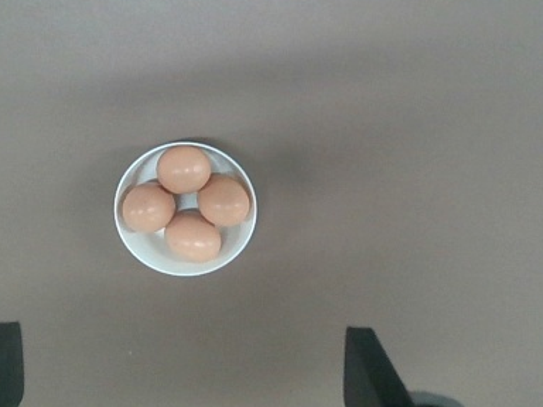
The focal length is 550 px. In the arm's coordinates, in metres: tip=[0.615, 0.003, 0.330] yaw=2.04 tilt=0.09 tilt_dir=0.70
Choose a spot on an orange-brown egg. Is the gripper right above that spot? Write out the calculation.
Orange-brown egg: at (191, 236)
Going straight down, the gripper lands at: (201, 130)
Gap right in the image ≈ -0.010 m
Gap up in the image ≈ -0.080 m
Image right, in the arm's axes = (cos(yaw), sin(yaw)) = (cos(2.04), sin(2.04)) = (-0.452, 0.892)
Image up, in the arm's axes = (-sin(yaw), cos(yaw)) = (-0.892, -0.452)
Move = gap right × image right + gap up × image up = -0.010 × (-0.452, 0.892) + (-0.080) × (-0.892, -0.452) = (0.076, 0.027) m
Target = tip + move = (0.615, 0.003) + (0.076, 0.027) = (0.691, 0.030) m
Distance to move = √(0.076² + 0.027²) = 0.081 m
Lined up (within 0.02 m)? 0.081 ≥ 0.02, so no
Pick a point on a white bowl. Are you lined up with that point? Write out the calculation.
White bowl: at (147, 246)
Going straight down, the gripper lands at: (201, 130)
Gap right in the image ≈ -0.049 m
Gap up in the image ≈ -0.095 m
Image right, in the arm's axes = (cos(yaw), sin(yaw)) = (cos(2.04), sin(2.04)) = (-0.452, 0.892)
Image up, in the arm's axes = (-sin(yaw), cos(yaw)) = (-0.892, -0.452)
Move = gap right × image right + gap up × image up = -0.049 × (-0.452, 0.892) + (-0.095) × (-0.892, -0.452) = (0.107, -0.001) m
Target = tip + move = (0.615, 0.003) + (0.107, -0.001) = (0.722, 0.002) m
Distance to move = √(0.107² + (-0.001)²) = 0.107 m
Lined up (within 0.02 m)? 0.107 ≥ 0.02, so no
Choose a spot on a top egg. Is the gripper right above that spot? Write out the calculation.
Top egg: at (183, 168)
Going straight down, the gripper lands at: (201, 130)
Gap right in the image ≈ -0.015 m
Gap up in the image ≈ -0.024 m
Image right, in the arm's axes = (cos(yaw), sin(yaw)) = (cos(2.04), sin(2.04)) = (-0.452, 0.892)
Image up, in the arm's axes = (-sin(yaw), cos(yaw)) = (-0.892, -0.452)
Move = gap right × image right + gap up × image up = -0.015 × (-0.452, 0.892) + (-0.024) × (-0.892, -0.452) = (0.028, -0.003) m
Target = tip + move = (0.615, 0.003) + (0.028, -0.003) = (0.643, 0.000) m
Distance to move = √(0.028² + (-0.003)²) = 0.028 m
Lined up (within 0.02 m)? 0.028 ≥ 0.02, so no
